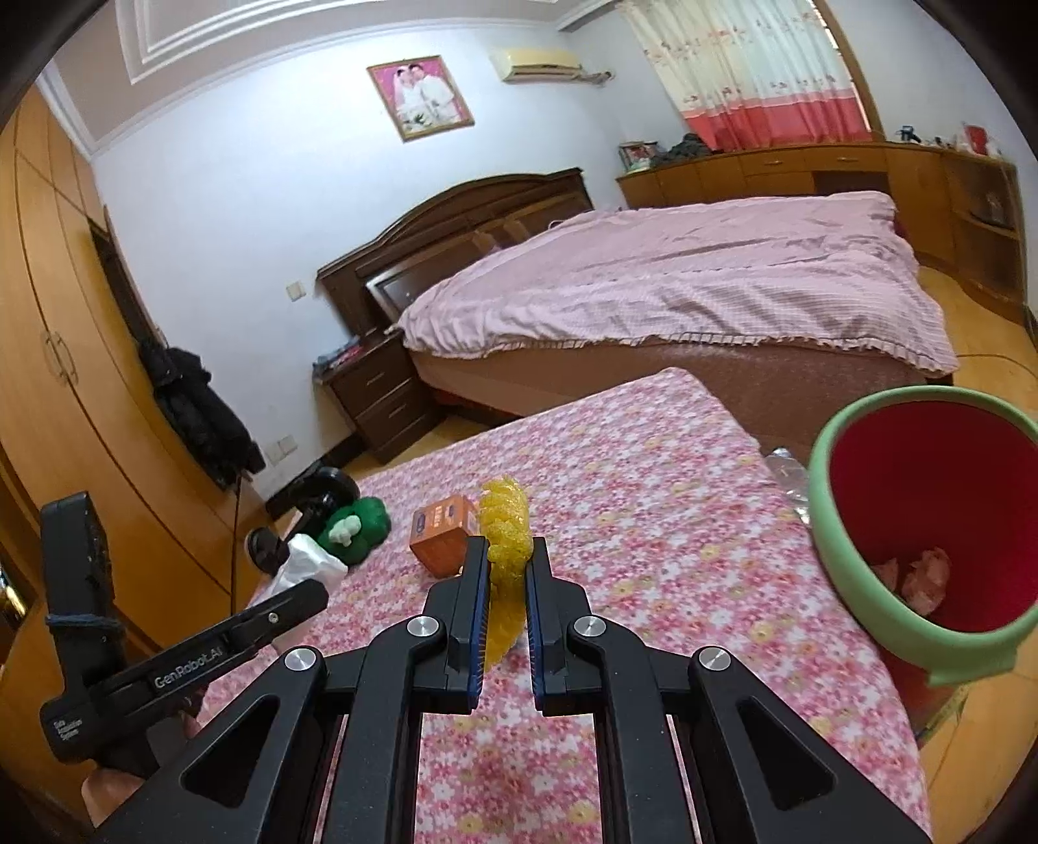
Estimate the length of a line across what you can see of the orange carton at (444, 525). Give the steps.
Real span ≈ 6.4 cm
Edges: (424, 564), (460, 494)
Span in pixels = √((460 - 424)² + (564 - 494)²) = 79 px
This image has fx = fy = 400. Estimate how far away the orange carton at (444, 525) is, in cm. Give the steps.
Depth = focal length × real span / span in pixels = 400 × 6.4 / 79 = 32.4 cm
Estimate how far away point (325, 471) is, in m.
0.447
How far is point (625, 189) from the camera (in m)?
2.843
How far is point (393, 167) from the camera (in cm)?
185.1
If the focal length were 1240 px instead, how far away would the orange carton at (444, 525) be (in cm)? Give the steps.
Depth = focal length × real span / span in pixels = 1240 × 6.4 / 79 = 100.5 cm
